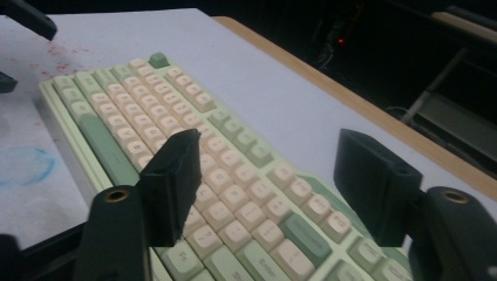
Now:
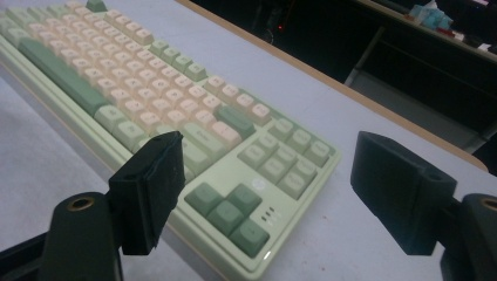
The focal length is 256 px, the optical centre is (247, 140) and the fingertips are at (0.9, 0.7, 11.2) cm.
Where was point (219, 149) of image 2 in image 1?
out of view
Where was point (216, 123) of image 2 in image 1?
[283, 243]
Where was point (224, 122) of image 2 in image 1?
[293, 241]
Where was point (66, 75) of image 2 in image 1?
[115, 161]
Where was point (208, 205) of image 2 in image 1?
out of view
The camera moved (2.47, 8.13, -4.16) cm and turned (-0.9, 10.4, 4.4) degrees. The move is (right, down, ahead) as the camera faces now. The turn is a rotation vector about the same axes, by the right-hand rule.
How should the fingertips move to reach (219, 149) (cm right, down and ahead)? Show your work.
In image 1: out of view, so can't triangulate
Depth by eye ≈ 19.8 cm
Right of the camera = (x - centre x) * depth / focal length = (219 - 247) * 19.8 / 256 = -2.2 cm
Down from the camera = (y - centre y) * depth / focal length = (149 - 140) * 19.8 / 256 = 0.7 cm
From the fingertips = (right, down, depth) - fingertips = (-2.2, 0.7, 19.8) - (0.9, 0.7, 11.2) = (-3.1, 0.0, 8.6) cm
Would the fingertips close on that exact spot? no
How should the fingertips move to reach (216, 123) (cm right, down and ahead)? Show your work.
In image 1: (283, 243)
Lens distortion: small
Without the rotation = (283, 243) rotated by (0.9, -10.4, -4.4) degrees = (244, 236)
Disparity in y = 236 - 123 = 113 px
Pixels from centre = 236 - 140 = 96 px
Depth = (focal length * move down - pixels from centre * move ahead) / disparity = (256 * 8.13 - 96 * (-4.16)) / 113 = (2081.28 - (-399.36)) / 113 = 2480.64 / 113 = 22.0 cm
Right of the camera = (x - centre x) * depth / focal length = (216 - 247) * 22.0 / 256 = -2.7 cm
Down from the camera = (y - centre y) * depth / focal length = (123 - 140) * 22.0 / 256 = -1.5 cm
From the fingertips = (right, down, depth) - fingertips = (-2.7, -1.5, 22.0) - (0.9, 0.7, 11.2) = (-3.6, -2.2, 10.8) cm
Would the fingertips close on that exact spot? no
